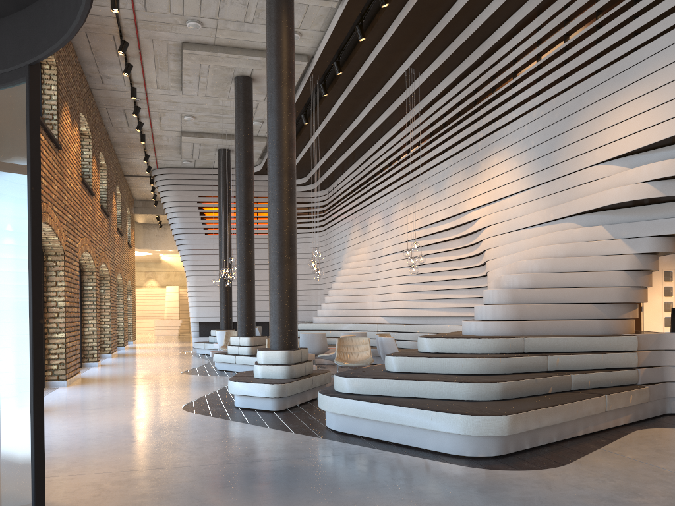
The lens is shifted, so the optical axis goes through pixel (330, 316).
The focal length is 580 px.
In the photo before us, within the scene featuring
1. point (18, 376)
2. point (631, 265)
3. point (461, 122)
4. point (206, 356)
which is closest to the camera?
point (18, 376)

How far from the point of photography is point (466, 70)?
9.74m

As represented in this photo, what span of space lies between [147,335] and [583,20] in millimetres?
29236

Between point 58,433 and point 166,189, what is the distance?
15227 millimetres

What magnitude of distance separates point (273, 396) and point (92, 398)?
3007mm

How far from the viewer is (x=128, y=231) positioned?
75.8ft

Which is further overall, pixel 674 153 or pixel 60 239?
pixel 60 239

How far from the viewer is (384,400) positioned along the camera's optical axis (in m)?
5.34

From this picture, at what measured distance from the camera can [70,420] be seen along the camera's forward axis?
21.6 ft

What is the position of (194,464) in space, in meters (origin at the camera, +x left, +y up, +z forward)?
(1.07, -1.17, 4.56)

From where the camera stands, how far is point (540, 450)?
4945 millimetres

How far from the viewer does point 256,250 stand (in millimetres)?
20070

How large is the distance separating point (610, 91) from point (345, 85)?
6.73 m

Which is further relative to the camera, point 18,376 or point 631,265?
point 631,265

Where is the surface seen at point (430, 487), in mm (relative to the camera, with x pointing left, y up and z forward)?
(-667, -1156, 3903)

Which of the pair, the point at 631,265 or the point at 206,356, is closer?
the point at 631,265

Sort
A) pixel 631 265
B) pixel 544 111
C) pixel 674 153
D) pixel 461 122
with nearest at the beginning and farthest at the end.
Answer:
1. pixel 674 153
2. pixel 631 265
3. pixel 544 111
4. pixel 461 122

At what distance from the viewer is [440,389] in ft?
17.5

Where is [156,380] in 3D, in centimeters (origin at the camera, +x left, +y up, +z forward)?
(312, -116, 1043)

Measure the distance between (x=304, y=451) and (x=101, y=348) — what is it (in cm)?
1262

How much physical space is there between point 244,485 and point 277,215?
14.1 ft

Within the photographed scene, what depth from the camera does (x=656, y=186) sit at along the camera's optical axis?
6013mm

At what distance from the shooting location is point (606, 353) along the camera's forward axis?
20.2ft
